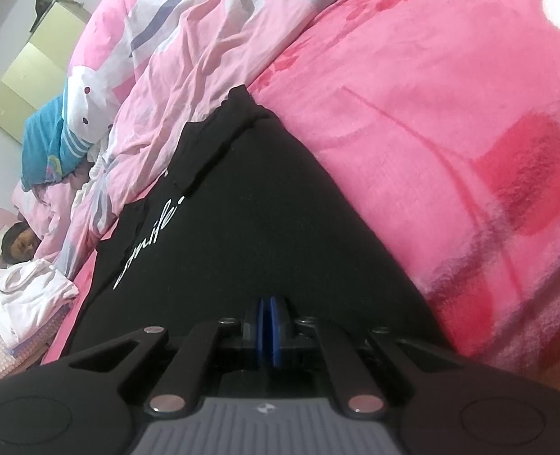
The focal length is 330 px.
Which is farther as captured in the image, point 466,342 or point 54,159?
point 54,159

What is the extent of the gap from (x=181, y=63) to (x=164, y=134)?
0.514 feet

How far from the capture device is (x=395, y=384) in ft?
0.215

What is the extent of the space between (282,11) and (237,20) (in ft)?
0.296

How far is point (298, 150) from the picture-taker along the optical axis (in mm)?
218

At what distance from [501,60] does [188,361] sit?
0.189 meters

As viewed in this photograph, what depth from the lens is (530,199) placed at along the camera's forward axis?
3.72 inches

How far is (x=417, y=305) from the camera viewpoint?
0.104 meters

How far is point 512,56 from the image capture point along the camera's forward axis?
0.123 meters

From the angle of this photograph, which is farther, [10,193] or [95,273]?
[10,193]

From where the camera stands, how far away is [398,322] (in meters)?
0.105

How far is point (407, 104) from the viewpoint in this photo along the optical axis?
16.9 centimetres

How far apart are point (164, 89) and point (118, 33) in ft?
1.064

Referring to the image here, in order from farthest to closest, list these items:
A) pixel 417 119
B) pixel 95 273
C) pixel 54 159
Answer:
pixel 54 159 → pixel 95 273 → pixel 417 119

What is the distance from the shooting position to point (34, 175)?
36.40 inches

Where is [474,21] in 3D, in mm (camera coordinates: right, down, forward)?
(131, -135, 162)

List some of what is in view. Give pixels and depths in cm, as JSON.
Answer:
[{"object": "pale yellow cabinet", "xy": [29, 76], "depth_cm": 168.0}]

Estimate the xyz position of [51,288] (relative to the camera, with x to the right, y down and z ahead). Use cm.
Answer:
(-54.7, 15.0, 65.6)
